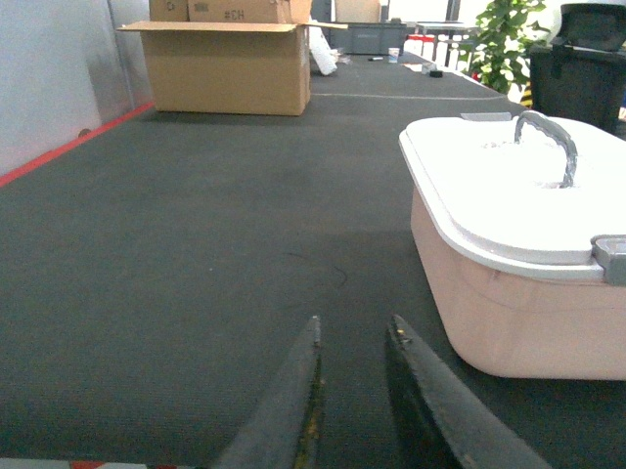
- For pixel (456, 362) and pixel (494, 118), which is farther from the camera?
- pixel (494, 118)
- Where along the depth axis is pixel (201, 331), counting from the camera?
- ~40 cm
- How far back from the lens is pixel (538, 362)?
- ~31 cm
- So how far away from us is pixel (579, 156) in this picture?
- ~37 cm
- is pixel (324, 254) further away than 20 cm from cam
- yes
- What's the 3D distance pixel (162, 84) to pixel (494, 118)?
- ~87 cm
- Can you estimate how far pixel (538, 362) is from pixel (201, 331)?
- ~30 cm
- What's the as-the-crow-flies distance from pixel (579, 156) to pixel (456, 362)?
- ~23 cm
